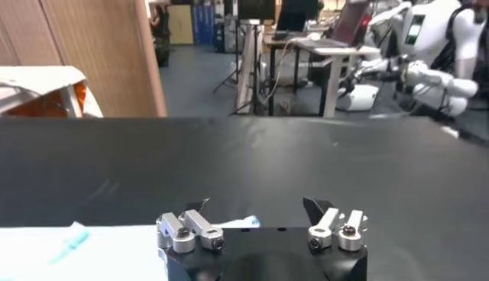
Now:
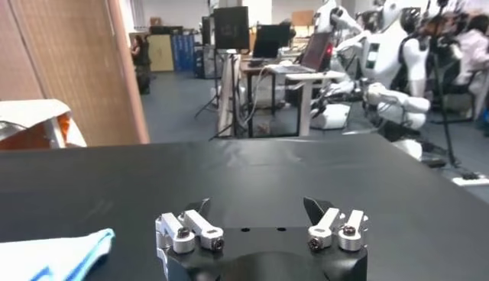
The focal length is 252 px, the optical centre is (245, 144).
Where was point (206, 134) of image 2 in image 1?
[225, 110]
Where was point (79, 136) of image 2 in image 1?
[95, 106]
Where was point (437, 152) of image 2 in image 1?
[474, 142]
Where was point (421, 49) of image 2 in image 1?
[476, 22]
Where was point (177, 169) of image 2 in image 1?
[194, 148]
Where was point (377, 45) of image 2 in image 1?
[422, 17]
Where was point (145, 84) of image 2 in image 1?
[164, 57]
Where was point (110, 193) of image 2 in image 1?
[117, 172]
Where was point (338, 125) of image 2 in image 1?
[365, 107]
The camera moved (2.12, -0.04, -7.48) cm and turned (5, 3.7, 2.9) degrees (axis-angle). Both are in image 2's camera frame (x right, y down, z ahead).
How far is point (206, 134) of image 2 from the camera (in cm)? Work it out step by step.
Same point in image 1: (225, 110)
Lens distortion: small
With the camera's turn undone = (225, 110) rotated by (-5, -3.7, -2.9) degrees = (208, 133)
Disparity in x = 208 - 206 = 2 px, too small to triangulate
Depth by eye: about 290.8 cm
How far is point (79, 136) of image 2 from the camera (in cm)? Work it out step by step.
Same point in image 1: (95, 106)
Lens distortion: small
With the camera's turn undone = (95, 106) rotated by (-5, -3.7, -2.9) degrees = (72, 135)
Disparity in x = 72 - 79 = -7 px, too small to triangulate
Depth by eye: about 124.6 cm
